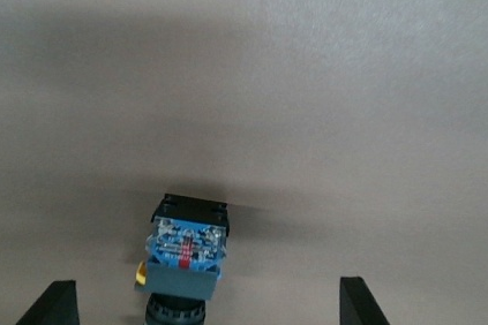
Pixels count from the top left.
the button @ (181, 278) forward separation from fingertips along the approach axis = 3.1 centimeters
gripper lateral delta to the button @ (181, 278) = 1.4 centimeters to the left
